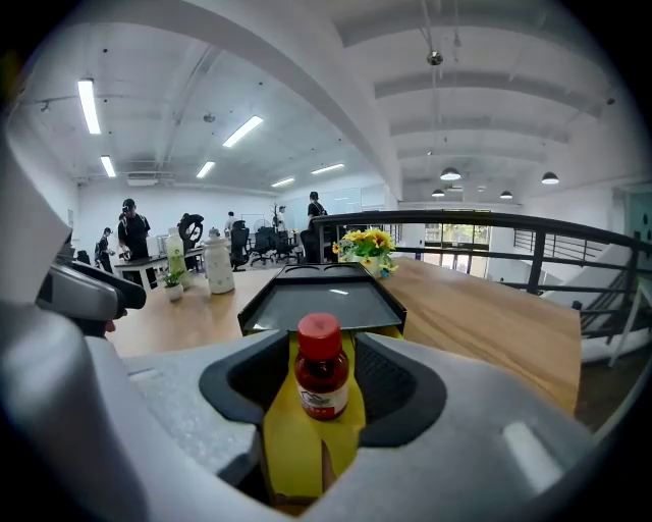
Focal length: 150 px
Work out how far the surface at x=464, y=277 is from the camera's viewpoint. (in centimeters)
Estimated at 42.0 centimeters.
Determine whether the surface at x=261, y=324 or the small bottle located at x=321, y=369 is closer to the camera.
The small bottle located at x=321, y=369 is closer to the camera.
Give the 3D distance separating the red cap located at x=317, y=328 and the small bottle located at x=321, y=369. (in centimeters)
Best guess: 3.0 centimeters.
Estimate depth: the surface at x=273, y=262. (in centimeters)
Somewhere near 434.0 centimeters.
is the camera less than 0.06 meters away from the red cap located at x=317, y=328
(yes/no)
no
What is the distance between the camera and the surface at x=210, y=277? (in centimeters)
About 39.0 centimeters.
